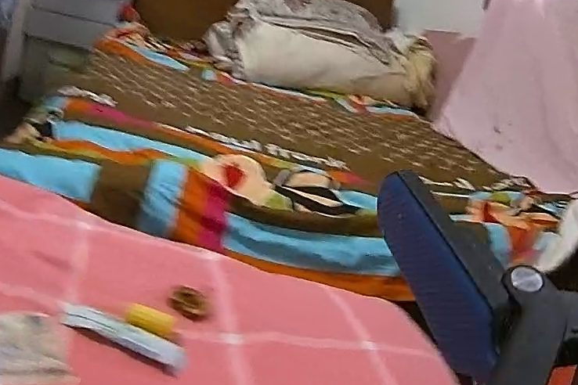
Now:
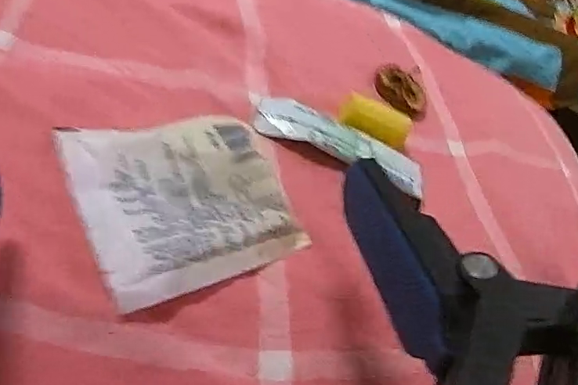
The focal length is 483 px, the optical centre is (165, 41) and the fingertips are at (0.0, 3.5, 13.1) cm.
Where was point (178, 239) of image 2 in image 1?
out of view
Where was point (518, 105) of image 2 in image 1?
[329, 304]
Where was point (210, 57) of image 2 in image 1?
[41, 280]
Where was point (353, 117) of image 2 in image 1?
[130, 318]
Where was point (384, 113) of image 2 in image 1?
[154, 316]
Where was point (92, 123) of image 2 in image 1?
out of view
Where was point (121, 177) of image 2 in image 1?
out of view
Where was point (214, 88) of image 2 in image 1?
[38, 298]
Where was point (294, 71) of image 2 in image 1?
[100, 290]
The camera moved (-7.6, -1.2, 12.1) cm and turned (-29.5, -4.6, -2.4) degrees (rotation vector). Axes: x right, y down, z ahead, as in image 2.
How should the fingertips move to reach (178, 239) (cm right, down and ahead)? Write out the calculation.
In image 1: out of view, so can't triangulate
Depth by eye ~ 12.2 cm
Right of the camera ~ 0.3 cm
Down from the camera ~ 5.3 cm
From the fingertips = (right, down, depth) - fingertips = (0.3, 5.3, 12.2) - (0.0, 3.5, 13.1) = (0.3, 1.8, -0.9) cm
Between the fingers? maybe
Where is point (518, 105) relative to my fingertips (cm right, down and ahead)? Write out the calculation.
In image 1: (329, 304)
Lens distortion: too large to triangulate
Depth by eye ~ 24.2 cm
Right of the camera ~ 22.2 cm
Down from the camera ~ 4.0 cm
From the fingertips = (right, down, depth) - fingertips = (22.2, 4.0, 24.2) - (0.0, 3.5, 13.1) = (22.2, 0.5, 11.1) cm
Between the fingers? no
